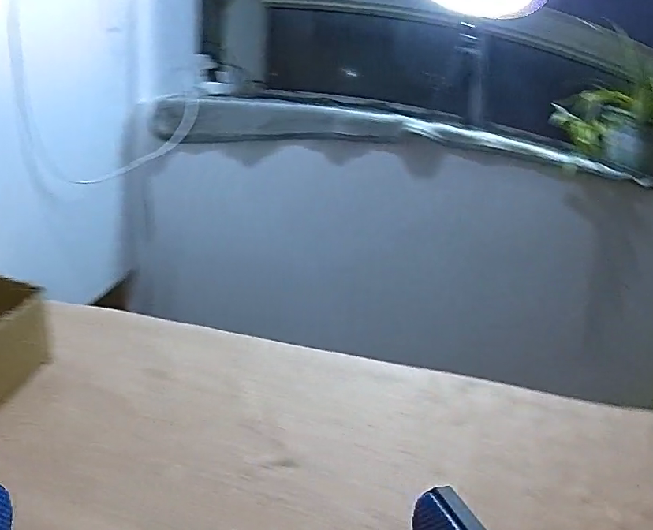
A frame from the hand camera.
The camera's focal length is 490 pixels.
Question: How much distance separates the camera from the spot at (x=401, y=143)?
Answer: 30.3 in.

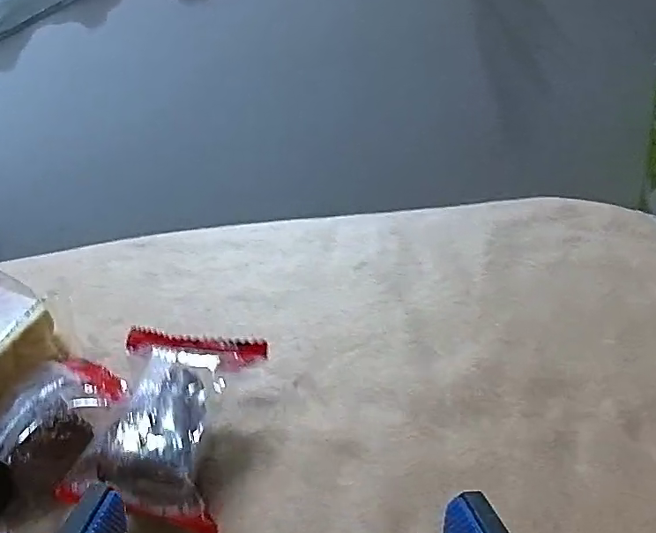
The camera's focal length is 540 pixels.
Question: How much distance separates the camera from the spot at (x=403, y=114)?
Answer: 27.3 in.

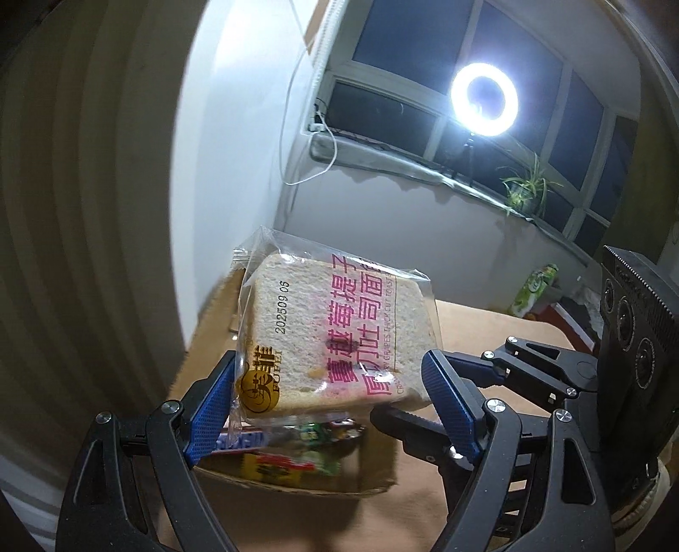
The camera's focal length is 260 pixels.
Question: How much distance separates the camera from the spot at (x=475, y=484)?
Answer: 1.6 in.

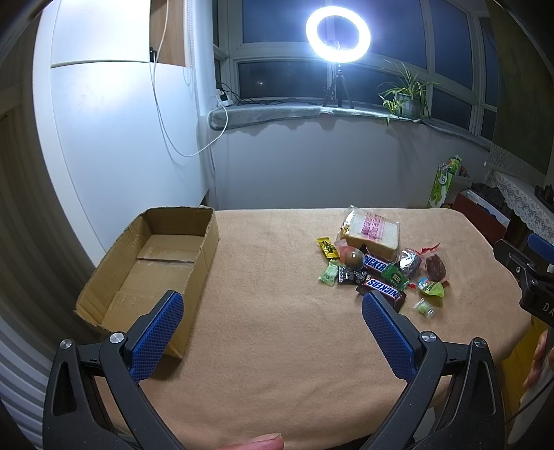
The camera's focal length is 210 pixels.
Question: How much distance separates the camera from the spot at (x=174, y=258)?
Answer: 13.9 in.

